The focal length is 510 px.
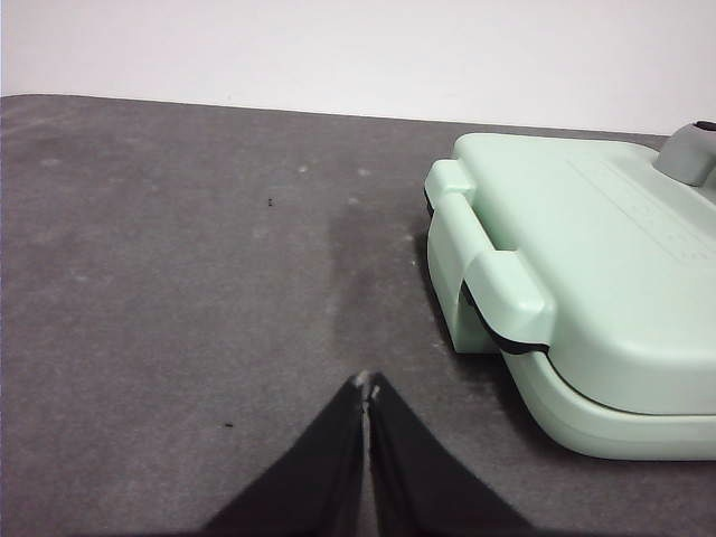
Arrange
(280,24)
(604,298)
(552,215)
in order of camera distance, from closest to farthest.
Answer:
(604,298), (552,215), (280,24)

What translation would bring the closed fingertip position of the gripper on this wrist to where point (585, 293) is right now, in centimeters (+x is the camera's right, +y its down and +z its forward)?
(9.3, -1.9, 9.6)

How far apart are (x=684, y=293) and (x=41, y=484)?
0.942 ft

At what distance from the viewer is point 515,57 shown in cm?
67.2

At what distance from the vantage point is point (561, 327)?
21.7 centimetres

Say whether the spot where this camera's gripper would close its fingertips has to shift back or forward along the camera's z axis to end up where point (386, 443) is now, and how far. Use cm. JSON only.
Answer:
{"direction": "back", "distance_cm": 3.5}

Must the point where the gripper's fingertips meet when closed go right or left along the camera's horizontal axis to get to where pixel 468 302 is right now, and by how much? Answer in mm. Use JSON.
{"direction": "right", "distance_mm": 50}

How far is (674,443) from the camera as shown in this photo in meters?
0.215

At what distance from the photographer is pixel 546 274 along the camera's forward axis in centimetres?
23.6

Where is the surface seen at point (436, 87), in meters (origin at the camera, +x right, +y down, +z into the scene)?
(0.095, -0.244, 0.685)

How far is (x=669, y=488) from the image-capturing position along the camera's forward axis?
0.242 m

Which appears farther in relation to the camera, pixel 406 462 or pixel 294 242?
pixel 294 242

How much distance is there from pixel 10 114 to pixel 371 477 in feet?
1.925

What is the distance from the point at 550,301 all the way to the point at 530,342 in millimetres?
20

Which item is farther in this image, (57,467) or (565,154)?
(565,154)

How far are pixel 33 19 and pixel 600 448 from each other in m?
0.718

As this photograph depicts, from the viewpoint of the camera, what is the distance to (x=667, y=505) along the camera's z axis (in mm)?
234

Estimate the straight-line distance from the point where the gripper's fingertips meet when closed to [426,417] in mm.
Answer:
151

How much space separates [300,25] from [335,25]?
0.042 m

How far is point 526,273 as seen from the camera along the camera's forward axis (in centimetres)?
24.0

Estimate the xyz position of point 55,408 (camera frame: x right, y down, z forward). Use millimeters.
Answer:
(-150, 67, 246)

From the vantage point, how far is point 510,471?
24.2 centimetres

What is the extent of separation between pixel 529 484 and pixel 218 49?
60.0cm

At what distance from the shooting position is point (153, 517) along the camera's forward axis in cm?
20.7

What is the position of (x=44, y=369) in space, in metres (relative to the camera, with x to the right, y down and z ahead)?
(-0.167, 0.052, 0.265)

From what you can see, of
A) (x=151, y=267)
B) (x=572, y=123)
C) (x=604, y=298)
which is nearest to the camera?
(x=604, y=298)

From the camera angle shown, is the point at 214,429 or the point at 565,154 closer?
the point at 214,429
